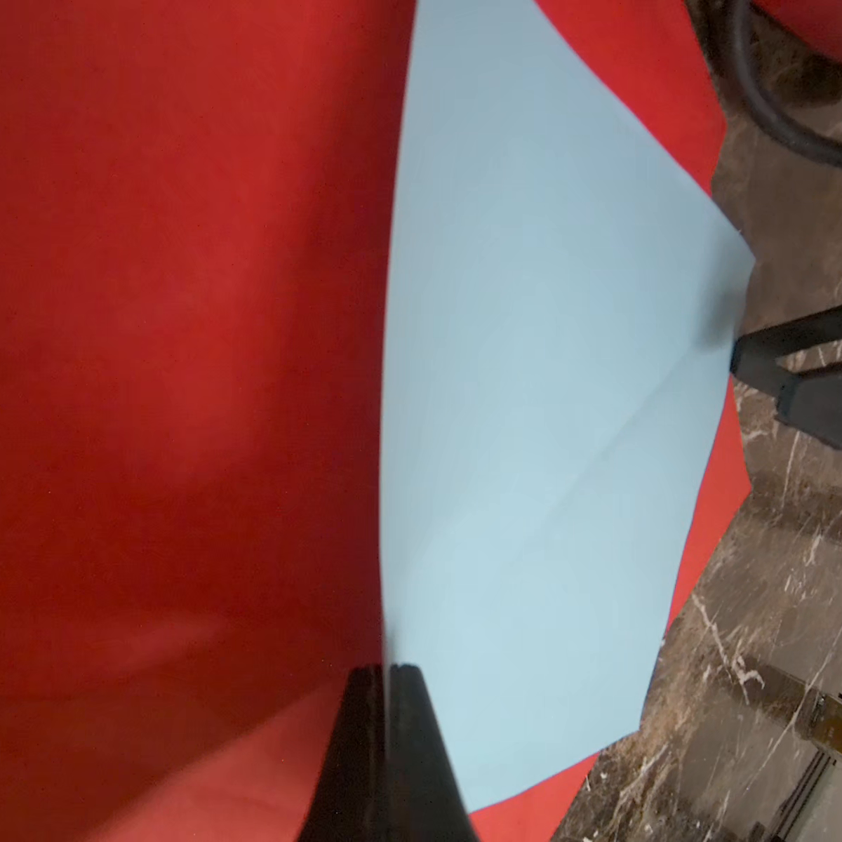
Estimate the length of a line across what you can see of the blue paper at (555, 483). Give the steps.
Real size ≈ 18.8 cm
Edge pixels: (534, 783), (585, 66)
Apparent size = √((585 - 534)² + (783 - 66)²) = 719 px
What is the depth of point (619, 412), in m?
0.134
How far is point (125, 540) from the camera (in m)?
0.072
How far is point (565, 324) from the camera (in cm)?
11.2
